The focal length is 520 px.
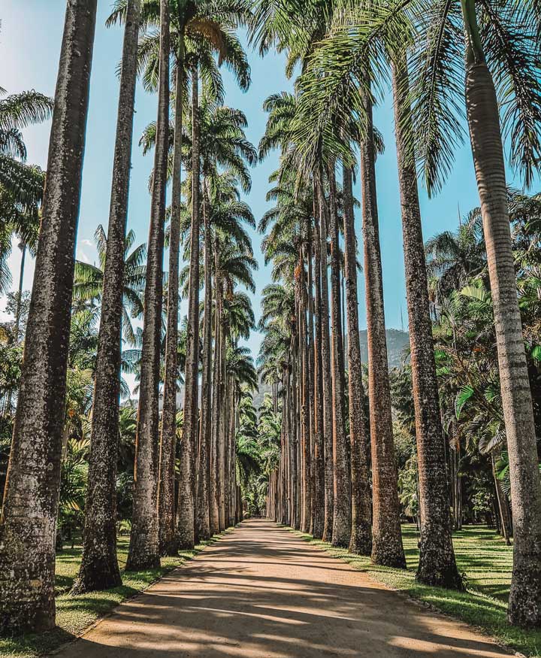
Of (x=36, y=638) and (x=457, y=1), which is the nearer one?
(x=36, y=638)

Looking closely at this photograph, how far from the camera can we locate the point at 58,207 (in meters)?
7.47

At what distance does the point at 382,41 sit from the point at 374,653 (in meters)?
9.73

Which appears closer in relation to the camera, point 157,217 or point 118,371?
point 118,371

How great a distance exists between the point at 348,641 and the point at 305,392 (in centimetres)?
2809

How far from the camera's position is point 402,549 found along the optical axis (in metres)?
13.1

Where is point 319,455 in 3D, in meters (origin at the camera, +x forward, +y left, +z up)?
(26.12, -2.47, -6.35)

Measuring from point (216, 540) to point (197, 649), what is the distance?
21211 millimetres

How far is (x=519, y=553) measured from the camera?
21.8 feet

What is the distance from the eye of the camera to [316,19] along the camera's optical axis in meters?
11.1

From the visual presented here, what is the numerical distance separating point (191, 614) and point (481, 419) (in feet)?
66.7

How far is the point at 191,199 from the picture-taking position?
27.5 m

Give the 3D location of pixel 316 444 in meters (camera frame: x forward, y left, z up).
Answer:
(27.12, -2.41, -6.04)

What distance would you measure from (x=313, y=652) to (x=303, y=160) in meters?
8.71

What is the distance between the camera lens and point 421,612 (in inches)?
297

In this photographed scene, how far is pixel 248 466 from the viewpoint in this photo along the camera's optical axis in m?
64.6

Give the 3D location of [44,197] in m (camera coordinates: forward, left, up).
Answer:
(7.48, 3.25, 1.89)

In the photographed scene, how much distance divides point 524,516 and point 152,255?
11023 millimetres

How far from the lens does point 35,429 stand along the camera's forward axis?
21.9ft

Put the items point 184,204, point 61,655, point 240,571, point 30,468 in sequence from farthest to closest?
point 184,204
point 240,571
point 30,468
point 61,655

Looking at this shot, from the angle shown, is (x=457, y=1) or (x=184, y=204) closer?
(x=457, y=1)

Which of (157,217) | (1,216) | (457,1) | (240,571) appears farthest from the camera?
(1,216)

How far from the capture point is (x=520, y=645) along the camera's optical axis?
558 cm
